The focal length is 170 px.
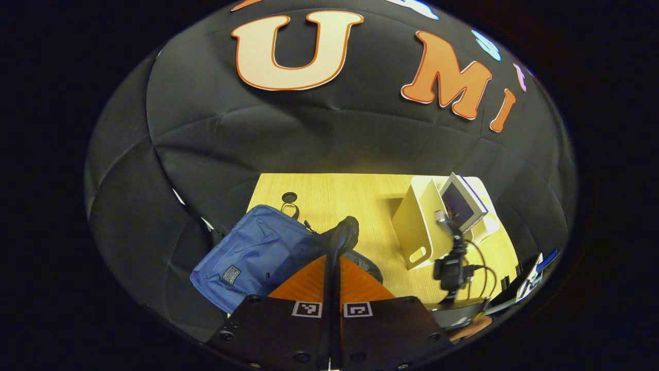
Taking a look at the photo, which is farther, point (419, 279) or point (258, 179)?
point (258, 179)

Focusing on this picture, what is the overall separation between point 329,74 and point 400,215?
501 mm

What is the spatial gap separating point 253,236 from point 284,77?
1.490 ft

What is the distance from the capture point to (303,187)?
620mm

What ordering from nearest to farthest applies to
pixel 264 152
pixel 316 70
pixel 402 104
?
pixel 316 70 < pixel 402 104 < pixel 264 152

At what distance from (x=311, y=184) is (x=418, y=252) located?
469 millimetres

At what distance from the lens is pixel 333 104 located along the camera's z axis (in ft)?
1.324

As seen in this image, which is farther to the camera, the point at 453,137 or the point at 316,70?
the point at 453,137

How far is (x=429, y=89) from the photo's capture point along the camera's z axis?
326mm

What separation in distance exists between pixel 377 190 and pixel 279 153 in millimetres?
400

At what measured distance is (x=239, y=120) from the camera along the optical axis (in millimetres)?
406

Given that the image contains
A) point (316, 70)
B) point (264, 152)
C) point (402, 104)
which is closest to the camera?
point (316, 70)

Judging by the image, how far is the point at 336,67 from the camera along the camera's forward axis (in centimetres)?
29.9

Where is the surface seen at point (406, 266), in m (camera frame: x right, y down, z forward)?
(0.238, 0.265, 0.410)

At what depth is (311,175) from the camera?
66.7cm

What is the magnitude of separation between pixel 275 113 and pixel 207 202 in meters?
0.525

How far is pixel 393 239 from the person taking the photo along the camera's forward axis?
0.481 meters

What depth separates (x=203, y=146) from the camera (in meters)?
0.416

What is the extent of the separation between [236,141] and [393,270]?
2.210 feet

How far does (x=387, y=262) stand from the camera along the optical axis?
42.4 centimetres

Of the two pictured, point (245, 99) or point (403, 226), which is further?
point (403, 226)

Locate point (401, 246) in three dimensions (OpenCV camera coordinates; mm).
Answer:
(233, 205, 460)

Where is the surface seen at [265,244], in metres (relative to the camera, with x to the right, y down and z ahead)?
(-0.143, 0.143, 0.339)
